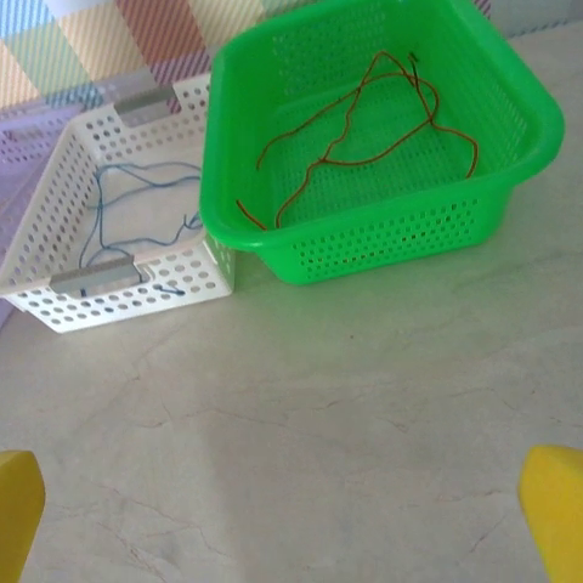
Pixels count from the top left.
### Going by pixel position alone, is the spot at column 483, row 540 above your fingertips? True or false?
False

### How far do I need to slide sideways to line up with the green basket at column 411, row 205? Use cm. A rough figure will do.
right: 9

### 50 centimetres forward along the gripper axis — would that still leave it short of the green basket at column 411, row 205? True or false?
False

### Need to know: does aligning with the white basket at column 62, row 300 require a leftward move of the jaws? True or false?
True

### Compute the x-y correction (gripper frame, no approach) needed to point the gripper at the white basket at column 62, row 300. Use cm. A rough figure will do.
left: 19 / down: 12

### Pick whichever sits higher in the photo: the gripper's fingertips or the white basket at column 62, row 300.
The white basket at column 62, row 300

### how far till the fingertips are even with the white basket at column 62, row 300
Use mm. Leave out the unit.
313

